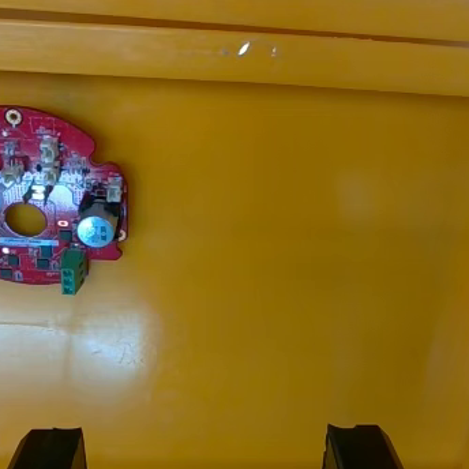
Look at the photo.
(1) How wide should I open the fingers to get around the silver capacitor at (96, 224)?
Solution: 1.7cm.
(2) Distance of the silver capacitor at (96, 224) from the lens?
A. 22.2cm B. 41.7cm
Solution: A
